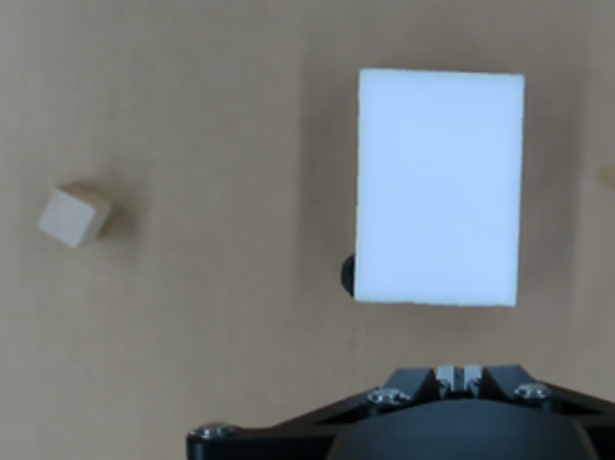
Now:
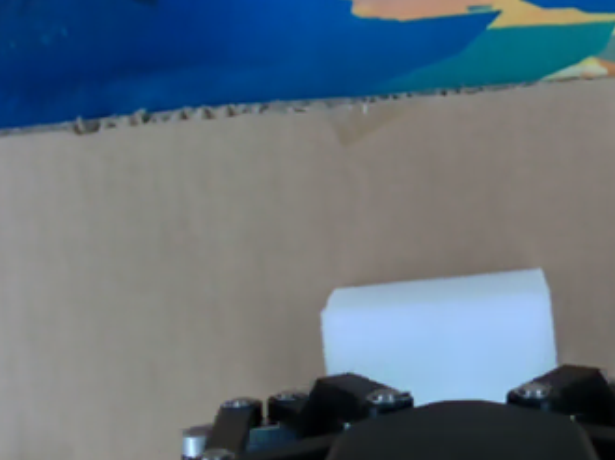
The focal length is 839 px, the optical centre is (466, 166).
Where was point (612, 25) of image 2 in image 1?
out of view
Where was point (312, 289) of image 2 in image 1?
[349, 65]
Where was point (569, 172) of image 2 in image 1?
[550, 9]
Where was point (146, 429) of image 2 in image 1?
[211, 158]
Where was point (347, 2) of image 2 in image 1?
out of view
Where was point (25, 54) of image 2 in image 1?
out of view
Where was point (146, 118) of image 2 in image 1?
out of view
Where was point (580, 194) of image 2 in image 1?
[556, 27]
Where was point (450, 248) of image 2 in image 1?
[455, 54]
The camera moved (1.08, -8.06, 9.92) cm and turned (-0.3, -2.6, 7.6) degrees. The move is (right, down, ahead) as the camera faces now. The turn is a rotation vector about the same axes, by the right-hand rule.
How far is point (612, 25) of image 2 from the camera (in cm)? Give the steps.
In image 1: out of view, so can't triangulate
Depth by eye ≈ 27.8 cm
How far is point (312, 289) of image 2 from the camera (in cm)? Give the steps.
In image 1: (349, 65)
Lens distortion: small
Corrected for the turn = (349, 65) rotated by (0.3, 2.6, -7.6) degrees = (375, 75)
Shift in y = 75 - 289 = -214 px
Pixels from centre = 75 - 166 = -91 px
Depth = (focal length · move down - pixels from centre · move ahead) / shift = (839 · (-8.06) - (-91) · 9.92) / (-214) = (-6762.34 - (-902.72)) / (-214) = -5859.62 / (-214) = 27.4 cm
